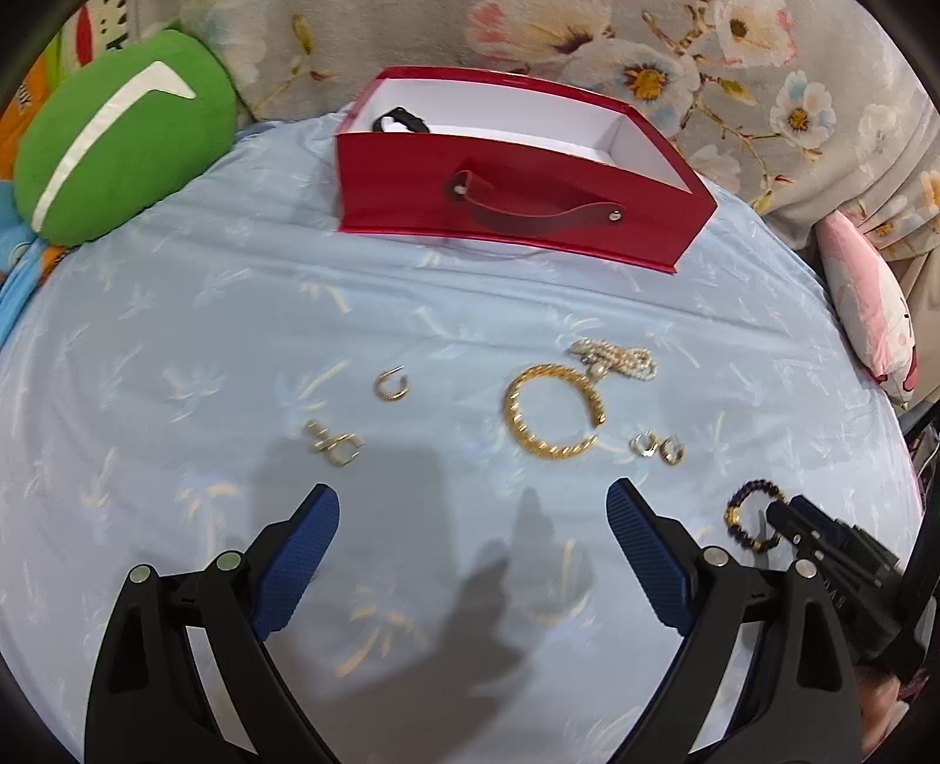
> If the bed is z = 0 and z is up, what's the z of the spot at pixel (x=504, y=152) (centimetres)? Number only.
8.2
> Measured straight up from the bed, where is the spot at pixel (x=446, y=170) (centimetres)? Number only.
6.0
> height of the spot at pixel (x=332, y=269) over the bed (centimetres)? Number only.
0.0
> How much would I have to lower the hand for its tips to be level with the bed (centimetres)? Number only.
4.1
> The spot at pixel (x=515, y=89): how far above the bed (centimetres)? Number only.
9.9
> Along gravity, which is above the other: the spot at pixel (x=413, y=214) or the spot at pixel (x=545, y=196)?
spot at pixel (x=545, y=196)
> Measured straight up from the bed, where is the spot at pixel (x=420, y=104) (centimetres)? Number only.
5.9
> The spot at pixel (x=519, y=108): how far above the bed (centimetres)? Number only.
7.3
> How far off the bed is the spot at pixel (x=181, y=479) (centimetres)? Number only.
0.0
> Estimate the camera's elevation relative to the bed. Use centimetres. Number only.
16.6
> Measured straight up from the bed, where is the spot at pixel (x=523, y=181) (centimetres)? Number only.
6.0
